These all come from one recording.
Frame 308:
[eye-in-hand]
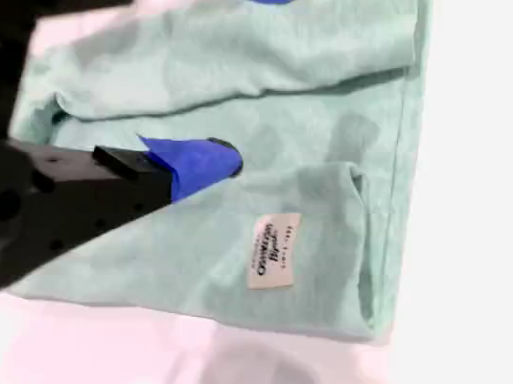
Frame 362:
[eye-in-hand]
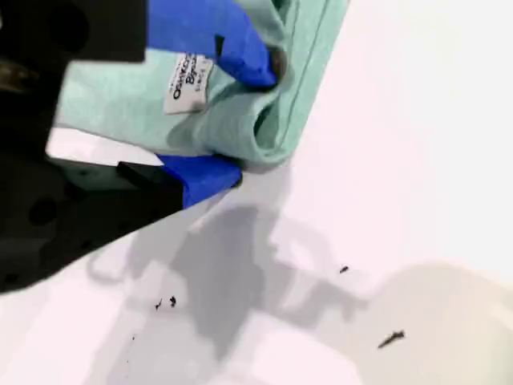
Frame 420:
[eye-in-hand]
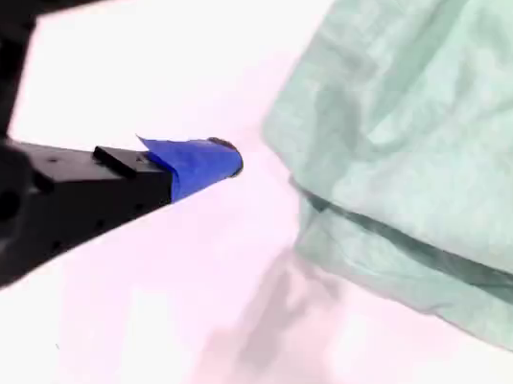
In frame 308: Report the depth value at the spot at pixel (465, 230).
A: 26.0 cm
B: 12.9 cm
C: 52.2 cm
B

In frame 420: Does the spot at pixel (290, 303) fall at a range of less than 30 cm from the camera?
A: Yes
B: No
A

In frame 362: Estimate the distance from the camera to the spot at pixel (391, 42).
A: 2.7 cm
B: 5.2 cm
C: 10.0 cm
C

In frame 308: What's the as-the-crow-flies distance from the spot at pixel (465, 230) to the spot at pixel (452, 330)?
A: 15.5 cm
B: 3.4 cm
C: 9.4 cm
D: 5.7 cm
B

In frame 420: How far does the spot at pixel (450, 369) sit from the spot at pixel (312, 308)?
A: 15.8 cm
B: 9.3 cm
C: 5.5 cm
C

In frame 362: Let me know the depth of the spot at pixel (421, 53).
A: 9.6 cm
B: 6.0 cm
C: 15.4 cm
A

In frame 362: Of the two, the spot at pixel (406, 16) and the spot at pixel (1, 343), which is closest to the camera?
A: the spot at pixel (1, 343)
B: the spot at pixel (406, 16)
B

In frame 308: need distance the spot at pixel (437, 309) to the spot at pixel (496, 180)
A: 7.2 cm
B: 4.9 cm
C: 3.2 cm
B

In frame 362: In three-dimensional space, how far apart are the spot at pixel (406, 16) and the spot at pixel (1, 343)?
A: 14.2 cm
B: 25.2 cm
B

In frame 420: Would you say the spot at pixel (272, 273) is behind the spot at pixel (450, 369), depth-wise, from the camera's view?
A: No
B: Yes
B

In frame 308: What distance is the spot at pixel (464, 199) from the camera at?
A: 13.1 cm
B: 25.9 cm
A

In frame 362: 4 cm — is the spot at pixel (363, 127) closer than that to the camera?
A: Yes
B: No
B

